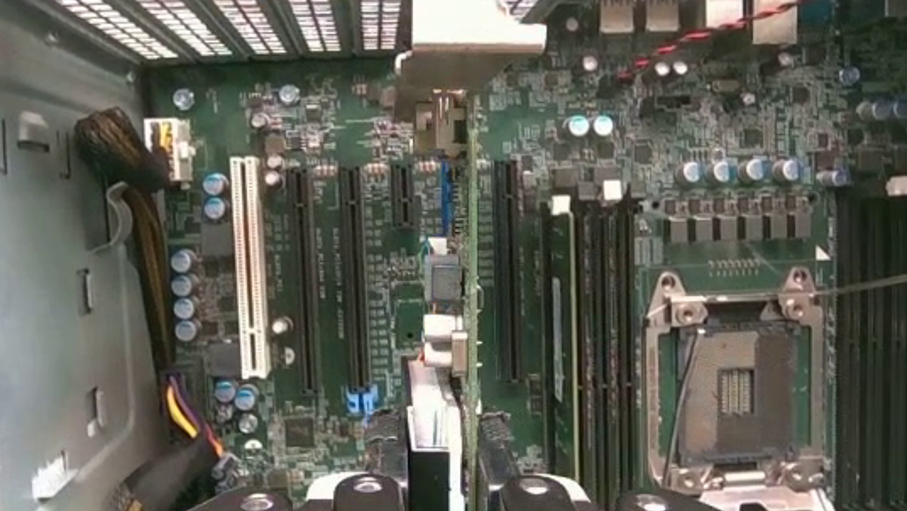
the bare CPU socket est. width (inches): 3.0
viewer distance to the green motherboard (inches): 10.7
